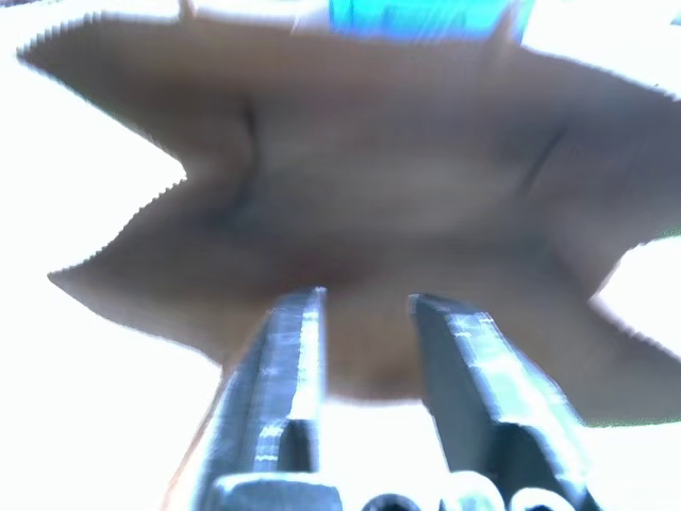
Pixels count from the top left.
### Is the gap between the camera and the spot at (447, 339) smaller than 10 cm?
yes

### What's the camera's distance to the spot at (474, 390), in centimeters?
6.5

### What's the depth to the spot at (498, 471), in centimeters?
6.2

